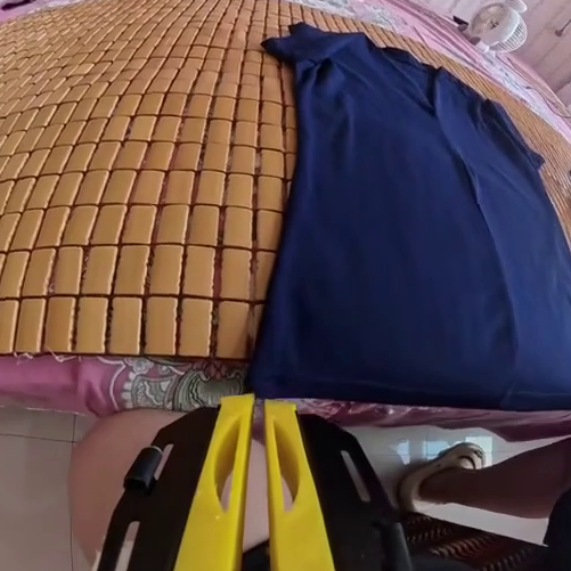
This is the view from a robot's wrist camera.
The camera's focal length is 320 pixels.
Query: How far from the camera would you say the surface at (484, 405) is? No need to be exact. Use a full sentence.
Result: The surface at (484, 405) sits 0.24 meters from the camera.
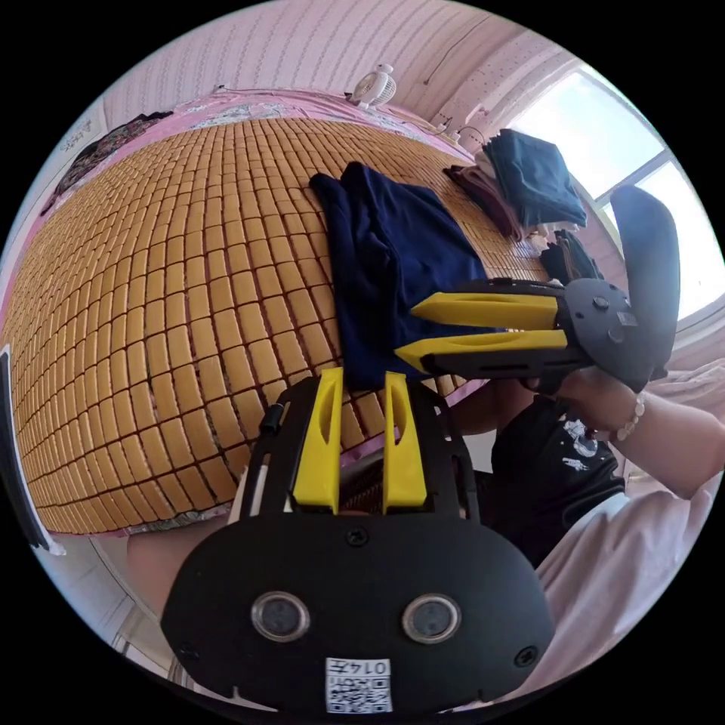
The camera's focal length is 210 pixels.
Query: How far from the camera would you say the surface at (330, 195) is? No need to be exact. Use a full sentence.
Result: The surface at (330, 195) sits 0.22 meters from the camera.
